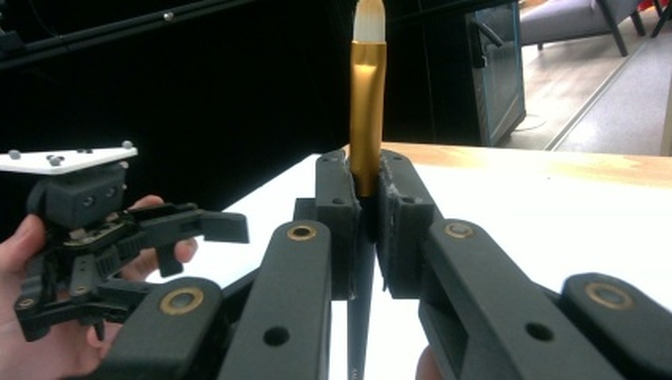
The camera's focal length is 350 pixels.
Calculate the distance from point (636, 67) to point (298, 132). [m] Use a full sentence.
The segment joining point (636, 67) and point (298, 132) has a length of 2.4 meters.

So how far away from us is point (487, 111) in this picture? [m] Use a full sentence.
From where the picture was taken, point (487, 111) is about 1.5 meters away.

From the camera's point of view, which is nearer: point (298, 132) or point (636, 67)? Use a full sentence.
Of point (636, 67) and point (298, 132), the one nearer the lens is point (298, 132).

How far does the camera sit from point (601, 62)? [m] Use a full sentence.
The distance between the lens and point (601, 62) is 2.5 meters.

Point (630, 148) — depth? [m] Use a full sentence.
From the viewpoint of this photo, point (630, 148) is 1.5 meters away.

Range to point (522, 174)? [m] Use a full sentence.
The camera is separated from point (522, 174) by 0.4 meters.

